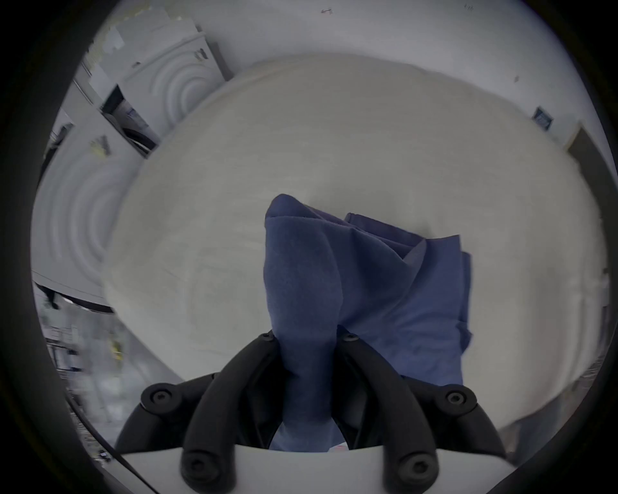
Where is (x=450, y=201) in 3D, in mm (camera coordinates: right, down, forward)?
(189, -62, 193)

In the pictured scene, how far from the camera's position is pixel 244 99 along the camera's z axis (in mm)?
380

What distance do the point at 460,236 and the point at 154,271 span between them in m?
0.466

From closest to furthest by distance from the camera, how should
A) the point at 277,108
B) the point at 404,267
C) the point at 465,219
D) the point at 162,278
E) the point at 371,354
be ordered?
the point at 371,354 → the point at 404,267 → the point at 465,219 → the point at 162,278 → the point at 277,108

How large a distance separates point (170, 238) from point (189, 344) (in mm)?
176

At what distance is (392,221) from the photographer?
198 mm

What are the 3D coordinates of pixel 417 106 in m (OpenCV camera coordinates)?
(0.236, -0.310, 0.274)

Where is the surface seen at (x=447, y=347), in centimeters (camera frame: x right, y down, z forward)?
(15.1, 11.0, 14.3)

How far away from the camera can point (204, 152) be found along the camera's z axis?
312 millimetres

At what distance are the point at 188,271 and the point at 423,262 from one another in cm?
29.9

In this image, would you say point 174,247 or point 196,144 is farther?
point 196,144

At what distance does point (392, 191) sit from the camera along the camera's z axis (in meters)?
0.212

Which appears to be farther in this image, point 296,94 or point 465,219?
point 296,94

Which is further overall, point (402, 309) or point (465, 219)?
point (465, 219)

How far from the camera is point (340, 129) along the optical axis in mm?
266

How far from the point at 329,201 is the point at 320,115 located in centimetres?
20.8

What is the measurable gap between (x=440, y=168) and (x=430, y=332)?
9.00 inches

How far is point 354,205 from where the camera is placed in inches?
8.41

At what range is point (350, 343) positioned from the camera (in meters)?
0.086

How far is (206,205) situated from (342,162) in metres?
0.219

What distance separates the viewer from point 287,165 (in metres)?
0.253

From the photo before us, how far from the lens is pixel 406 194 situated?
0.207m

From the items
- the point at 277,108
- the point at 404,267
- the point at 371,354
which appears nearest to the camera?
the point at 371,354
